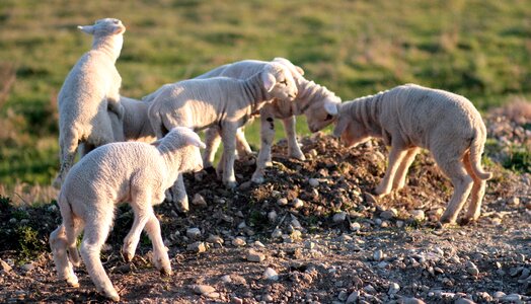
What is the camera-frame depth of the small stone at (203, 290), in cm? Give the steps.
Edge pixels: (191, 288), (215, 290)
Actual size across the line of sight ~ 20.5 cm
Size in the image = sqrt((215 - 191)**2 + (290 - 288)**2) = 24 px
Focal length ~ 830 px
Distance from the camera = focal length * actual size / size in the image = 830 * 20.5 / 24 = 709.0 cm
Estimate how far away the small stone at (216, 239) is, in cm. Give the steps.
Edge pixels: (207, 237), (223, 242)
Actual size across the line of sight ~ 17.2 cm
Size in the image = sqrt((223 - 207)**2 + (242 - 237)**2) = 17 px
Distance from the camera = focal length * actual size / size in the image = 830 * 17.2 / 17 = 839.8 cm
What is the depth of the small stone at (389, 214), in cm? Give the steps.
Edge pixels: (380, 215), (397, 211)
Actual size across the line of sight ~ 21.0 cm
Size in the image = sqrt((397 - 380)**2 + (215 - 211)**2) = 17 px
Distance from the camera = focal length * actual size / size in the image = 830 * 21.0 / 17 = 1025.3 cm
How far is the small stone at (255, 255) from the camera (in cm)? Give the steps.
Edge pixels: (247, 254), (264, 259)
Actual size across the line of sight ~ 17.6 cm
Size in the image = sqrt((264 - 247)**2 + (259 - 254)**2) = 18 px
Distance from the camera = focal length * actual size / size in the image = 830 * 17.6 / 18 = 811.6 cm
